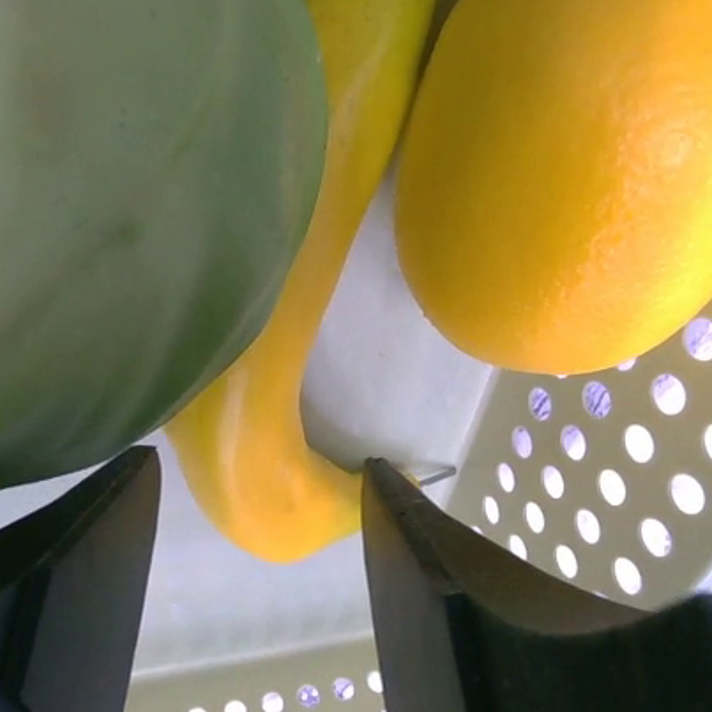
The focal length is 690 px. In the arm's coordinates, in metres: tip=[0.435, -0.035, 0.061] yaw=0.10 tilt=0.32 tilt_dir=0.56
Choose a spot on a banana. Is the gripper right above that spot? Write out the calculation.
Banana: at (272, 493)
Going straight down, the gripper lands at: (249, 460)
Gap right in the picture ≈ 0.005 m
Gap up in the picture ≈ -0.016 m
Picture right, in the arm's axes = (cos(yaw), sin(yaw)) = (cos(0.10), sin(0.10)) = (0.995, 0.100)
Picture up, in the arm's axes = (-sin(yaw), cos(yaw)) = (-0.100, 0.995)
Move = gap right * picture right + gap up * picture up = 0.005 * (0.995, 0.100) + (-0.016) * (-0.100, 0.995) = (0.007, -0.015) m
New position = tip + move = (0.435, -0.035) + (0.007, -0.015) = (0.442, -0.050) m
Length of the move = sqrt(0.007^2 + (-0.015)^2) = 0.017 m
Lined up (within 0.02 m)? 0.017 < 0.02, so yes
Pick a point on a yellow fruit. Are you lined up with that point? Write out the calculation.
Yellow fruit: at (615, 113)
Going straight down, the gripper lands at: (249, 460)
Gap right in the picture ≈ 0.046 m
Gap up in the picture ≈ 0.080 m
Picture right, in the arm's axes = (cos(yaw), sin(yaw)) = (cos(0.10), sin(0.10)) = (0.995, 0.100)
Picture up, in the arm's axes = (-sin(yaw), cos(yaw)) = (-0.100, 0.995)
Move = gap right * picture right + gap up * picture up = 0.046 * (0.995, 0.100) + 0.080 * (-0.100, 0.995) = (0.038, 0.084) m
New position = tip + move = (0.435, -0.035) + (0.038, 0.084) = (0.473, 0.049) m
Length of the move = sqrt(0.038^2 + 0.084^2) = 0.092 m
Lined up (within 0.02 m)? 0.092 >= 0.02, so no
